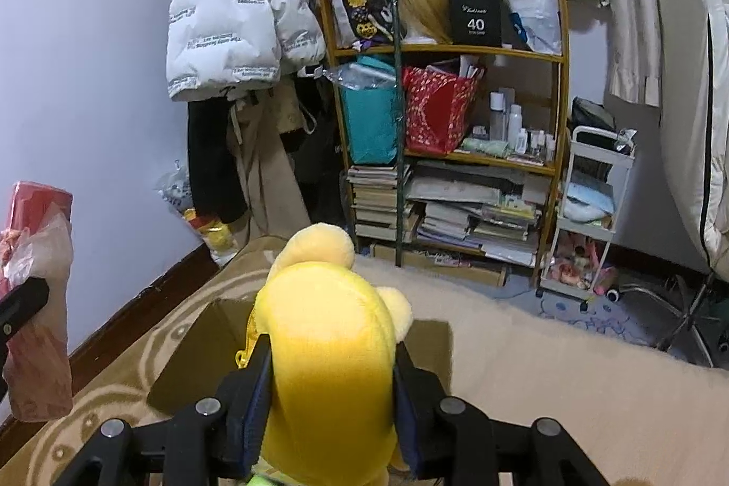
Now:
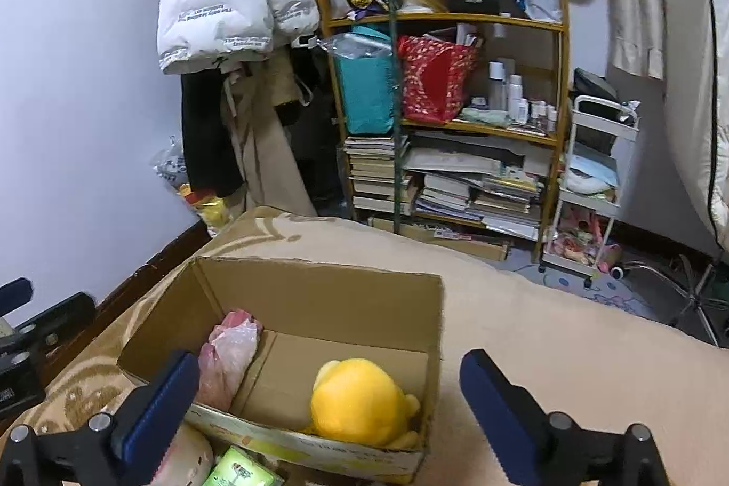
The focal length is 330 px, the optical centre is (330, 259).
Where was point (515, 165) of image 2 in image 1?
[515, 193]
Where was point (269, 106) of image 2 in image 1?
[274, 133]
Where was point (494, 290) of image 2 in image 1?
[495, 325]
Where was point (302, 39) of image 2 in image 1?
[308, 69]
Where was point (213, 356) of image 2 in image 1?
hidden
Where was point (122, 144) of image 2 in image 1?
[128, 166]
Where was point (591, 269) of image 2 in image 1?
[587, 293]
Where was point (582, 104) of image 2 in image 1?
[580, 135]
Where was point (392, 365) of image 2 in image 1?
hidden
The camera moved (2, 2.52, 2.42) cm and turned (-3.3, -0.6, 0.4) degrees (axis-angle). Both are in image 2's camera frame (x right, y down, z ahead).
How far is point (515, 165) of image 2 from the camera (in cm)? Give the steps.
In image 1: (515, 193)
Lens distortion: too large to triangulate
Depth by eye ≈ 87.9 cm
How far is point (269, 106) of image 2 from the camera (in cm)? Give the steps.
In image 1: (274, 133)
Lens distortion: too large to triangulate
Depth by eye ≈ 96.7 cm
